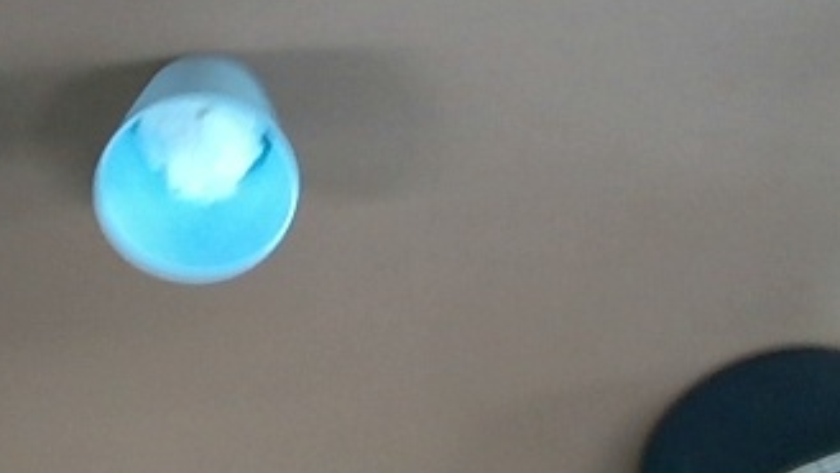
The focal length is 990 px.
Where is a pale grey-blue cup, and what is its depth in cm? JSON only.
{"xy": [200, 170], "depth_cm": 44.0}
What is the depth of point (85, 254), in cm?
48.2
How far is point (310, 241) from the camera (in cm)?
48.7
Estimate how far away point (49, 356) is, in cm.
50.7
